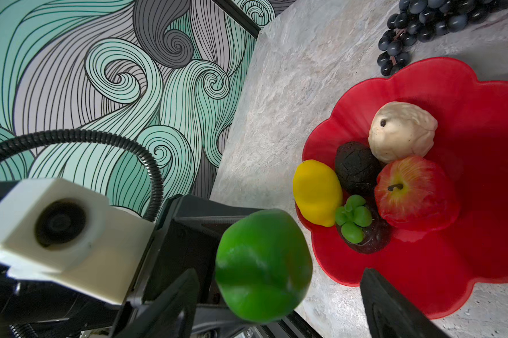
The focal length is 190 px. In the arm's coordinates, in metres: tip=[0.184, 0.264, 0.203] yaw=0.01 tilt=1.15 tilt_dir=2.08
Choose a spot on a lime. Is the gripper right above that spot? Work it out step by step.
Lime: at (264, 265)
Spot straight below the gripper: (277, 279)
Gap right in the picture: about 0.011 m, after correcting for the viewing angle (in raw pixels, the point is left of the landing spot)
Gap up in the picture: about 0.006 m
Picture right, in the arm's axes = (cos(yaw), sin(yaw)) = (cos(0.01), sin(0.01)) = (1.000, 0.010)
Picture up, in the arm's axes = (-sin(yaw), cos(yaw)) = (-0.010, 1.000)
Move = gap right * picture right + gap up * picture up = 0.011 * (1.000, 0.010) + 0.006 * (-0.010, 1.000) = (0.011, 0.006) m
Target = tip + move = (0.184, 0.264) + (0.011, 0.006) = (0.195, 0.270) m
Length of the move = sqrt(0.011^2 + 0.006^2) = 0.013 m
Lined up (within 0.02 m)? 0.013 < 0.02, so yes
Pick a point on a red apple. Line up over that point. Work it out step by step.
Red apple: at (416, 190)
Spot straight below the gripper: (277, 279)
Gap right in the picture: about 0.046 m
Gap up in the picture: about 0.066 m
Picture right, in the arm's axes = (cos(yaw), sin(yaw)) = (cos(0.01), sin(0.01)) = (1.000, 0.010)
Picture up, in the arm's axes = (-sin(yaw), cos(yaw)) = (-0.010, 1.000)
Move = gap right * picture right + gap up * picture up = 0.046 * (1.000, 0.010) + 0.066 * (-0.010, 1.000) = (0.045, 0.066) m
Target = tip + move = (0.184, 0.264) + (0.045, 0.066) = (0.229, 0.330) m
Length of the move = sqrt(0.045^2 + 0.066^2) = 0.080 m
Lined up to begin with (within 0.02 m)? 0.080 >= 0.02, so no
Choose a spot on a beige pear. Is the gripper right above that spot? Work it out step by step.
Beige pear: at (402, 135)
Spot straight below the gripper: (277, 279)
Gap right in the picture: about 0.049 m
Gap up in the picture: about 0.118 m
Picture right, in the arm's axes = (cos(yaw), sin(yaw)) = (cos(0.01), sin(0.01)) = (1.000, 0.010)
Picture up, in the arm's axes = (-sin(yaw), cos(yaw)) = (-0.010, 1.000)
Move = gap right * picture right + gap up * picture up = 0.049 * (1.000, 0.010) + 0.118 * (-0.010, 1.000) = (0.048, 0.118) m
Target = tip + move = (0.184, 0.264) + (0.048, 0.118) = (0.232, 0.382) m
Length of the move = sqrt(0.048^2 + 0.118^2) = 0.127 m
Lined up (within 0.02 m)? 0.127 >= 0.02, so no
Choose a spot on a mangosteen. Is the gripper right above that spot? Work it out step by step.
Mangosteen: at (367, 230)
Spot straight below the gripper: (277, 279)
Gap right in the picture: about -0.011 m, after correcting for the viewing angle (in raw pixels, the point is right of the landing spot)
Gap up in the picture: about 0.042 m
Picture right, in the arm's axes = (cos(yaw), sin(yaw)) = (cos(0.01), sin(0.01)) = (1.000, 0.010)
Picture up, in the arm's axes = (-sin(yaw), cos(yaw)) = (-0.010, 1.000)
Move = gap right * picture right + gap up * picture up = -0.011 * (1.000, 0.010) + 0.042 * (-0.010, 1.000) = (-0.011, 0.042) m
Target = tip + move = (0.184, 0.264) + (-0.011, 0.042) = (0.173, 0.306) m
Length of the move = sqrt((-0.011)^2 + 0.042^2) = 0.043 m
Lined up (within 0.02 m)? 0.043 >= 0.02, so no
